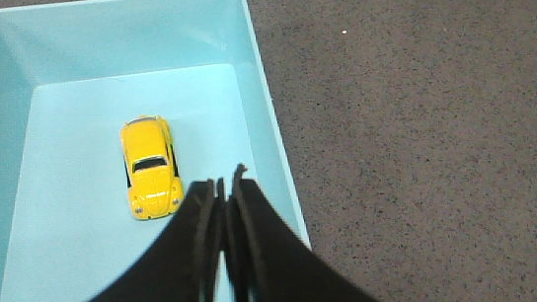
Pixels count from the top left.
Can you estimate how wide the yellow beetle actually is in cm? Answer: 4.3
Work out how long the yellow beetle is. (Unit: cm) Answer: 9.2
